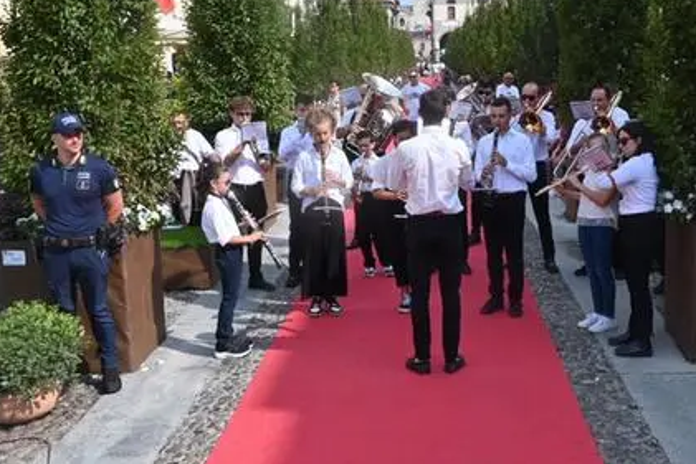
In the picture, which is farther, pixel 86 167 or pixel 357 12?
pixel 357 12

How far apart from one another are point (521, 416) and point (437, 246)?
128 centimetres

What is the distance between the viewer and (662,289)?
28.2 ft

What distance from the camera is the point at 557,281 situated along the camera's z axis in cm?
932

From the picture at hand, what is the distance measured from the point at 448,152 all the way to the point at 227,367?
7.29ft

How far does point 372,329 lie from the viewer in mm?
7882

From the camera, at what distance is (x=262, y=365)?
7.08 meters

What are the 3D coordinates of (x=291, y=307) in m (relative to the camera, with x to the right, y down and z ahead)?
(-0.48, 0.66, 8.71)

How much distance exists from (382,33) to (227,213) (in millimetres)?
30790

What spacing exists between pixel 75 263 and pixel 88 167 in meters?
0.62

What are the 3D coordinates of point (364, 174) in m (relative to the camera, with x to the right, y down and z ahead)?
(0.15, -0.51, 8.54)

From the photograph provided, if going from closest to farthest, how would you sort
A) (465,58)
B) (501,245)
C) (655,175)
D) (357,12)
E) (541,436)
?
(541,436) → (655,175) → (501,245) → (357,12) → (465,58)

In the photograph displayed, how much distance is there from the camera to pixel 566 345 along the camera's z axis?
23.7 ft

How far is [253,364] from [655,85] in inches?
142

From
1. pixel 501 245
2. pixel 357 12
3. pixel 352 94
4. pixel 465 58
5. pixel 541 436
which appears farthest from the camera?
pixel 465 58

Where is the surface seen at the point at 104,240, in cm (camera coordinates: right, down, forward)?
(-155, 4, 641)

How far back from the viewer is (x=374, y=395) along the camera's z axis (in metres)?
6.29

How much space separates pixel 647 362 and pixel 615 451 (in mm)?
1617

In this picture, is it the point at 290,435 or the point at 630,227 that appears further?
the point at 630,227

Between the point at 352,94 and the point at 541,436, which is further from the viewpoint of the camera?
the point at 352,94

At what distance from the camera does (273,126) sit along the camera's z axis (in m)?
13.4

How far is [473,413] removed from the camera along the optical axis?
19.4 ft

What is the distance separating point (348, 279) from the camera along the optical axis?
9162 mm
